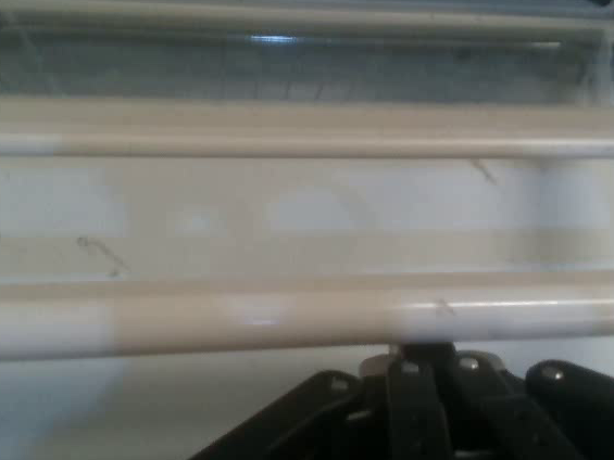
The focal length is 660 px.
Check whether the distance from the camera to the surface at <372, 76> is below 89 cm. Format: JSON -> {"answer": true}
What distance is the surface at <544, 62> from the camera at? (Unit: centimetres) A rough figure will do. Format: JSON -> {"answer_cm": 43}
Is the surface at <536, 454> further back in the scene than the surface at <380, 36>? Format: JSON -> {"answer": false}
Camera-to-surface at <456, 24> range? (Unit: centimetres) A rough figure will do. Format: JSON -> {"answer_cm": 41}
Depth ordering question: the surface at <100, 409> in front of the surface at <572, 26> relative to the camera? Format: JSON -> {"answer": true}
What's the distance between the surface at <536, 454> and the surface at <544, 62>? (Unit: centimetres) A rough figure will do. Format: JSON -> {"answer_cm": 38}
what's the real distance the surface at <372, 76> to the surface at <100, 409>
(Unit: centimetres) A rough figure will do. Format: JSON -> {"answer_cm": 25}
